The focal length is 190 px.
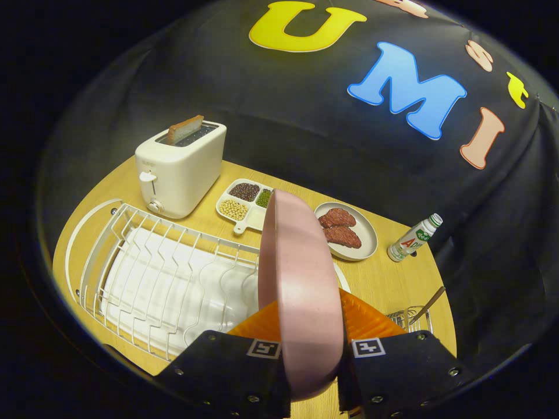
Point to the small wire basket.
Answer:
(407, 319)

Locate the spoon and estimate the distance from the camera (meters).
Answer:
[428,305], 0.231 meters

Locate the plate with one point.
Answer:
[299, 291]

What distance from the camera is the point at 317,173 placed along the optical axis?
613 mm

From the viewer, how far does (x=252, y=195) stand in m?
0.487

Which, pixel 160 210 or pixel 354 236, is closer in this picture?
pixel 160 210

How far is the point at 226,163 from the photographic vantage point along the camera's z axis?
1.971 ft

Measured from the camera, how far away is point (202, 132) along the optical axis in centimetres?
37.9

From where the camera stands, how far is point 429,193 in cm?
56.1

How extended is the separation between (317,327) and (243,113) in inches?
23.99

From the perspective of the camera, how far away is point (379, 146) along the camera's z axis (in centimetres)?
50.3

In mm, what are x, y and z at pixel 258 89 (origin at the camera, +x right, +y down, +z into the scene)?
(-83, -397, 453)

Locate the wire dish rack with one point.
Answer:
[163,279]

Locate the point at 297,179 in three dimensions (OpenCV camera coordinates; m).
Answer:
(0.058, -0.118, 0.644)

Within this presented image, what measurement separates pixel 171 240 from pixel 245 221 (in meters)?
0.168

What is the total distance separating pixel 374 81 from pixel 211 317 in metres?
0.718

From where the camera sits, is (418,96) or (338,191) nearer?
(418,96)

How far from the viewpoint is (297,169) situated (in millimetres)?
618

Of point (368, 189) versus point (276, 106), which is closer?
point (276, 106)

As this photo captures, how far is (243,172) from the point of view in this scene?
23.01 inches

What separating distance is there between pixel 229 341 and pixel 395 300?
1.479 ft
